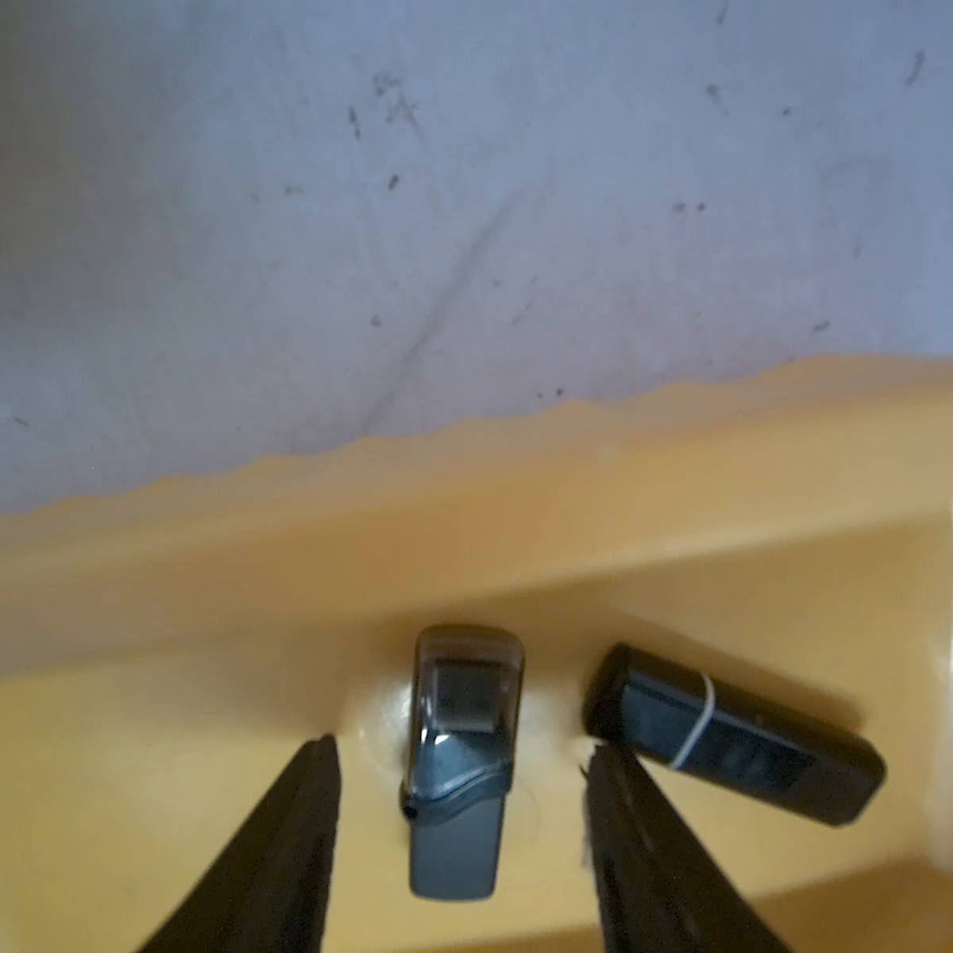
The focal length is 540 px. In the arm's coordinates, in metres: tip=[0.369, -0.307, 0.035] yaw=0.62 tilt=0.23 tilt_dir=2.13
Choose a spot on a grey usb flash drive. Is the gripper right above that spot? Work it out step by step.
Grey usb flash drive: pixel (455, 792)
Where the gripper would land: (471, 768)
Offset right in the picture ≈ -0.003 m
Offset up in the picture ≈ -0.005 m
Picture right, in the arm's axes = (cos(yaw), sin(yaw)) = (cos(0.62), sin(0.62)) = (0.814, 0.581)
Picture up, in the arm's axes = (-sin(yaw), cos(yaw)) = (-0.581, 0.814)
Move = offset right · picture right + offset up · picture up = -0.003 · (0.814, 0.581) + (-0.005) · (-0.581, 0.814) = (0.000, -0.006) m
Target = tip + move = (0.369, -0.307) + (0.000, -0.006) = (0.369, -0.313) m
Length of the move = √(0.000² + (-0.006)²) = 0.006 m
Lined up (within 0.02 m)? 0.006 < 0.02, so yes
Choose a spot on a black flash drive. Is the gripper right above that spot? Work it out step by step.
Black flash drive: pixel (736, 742)
Where the gripper would land: (471, 768)
Offset right in the picture ≈ 0.046 m
Offset up in the picture ≈ 0.005 m
Picture right, in the arm's axes = (cos(yaw), sin(yaw)) = (cos(0.62), sin(0.62)) = (0.814, 0.581)
Picture up, in the arm's axes = (-sin(yaw), cos(yaw)) = (-0.581, 0.814)
Move = offset right · picture right + offset up · picture up = 0.046 · (0.814, 0.581) + 0.005 · (-0.581, 0.814) = (0.035, 0.031) m
Target = tip + move = (0.369, -0.307) + (0.035, 0.031) = (0.404, -0.276) m
Length of the move = √(0.035² + 0.031²) = 0.047 m
Lined up (within 0.02 m)? 0.047 ≥ 0.02, so no
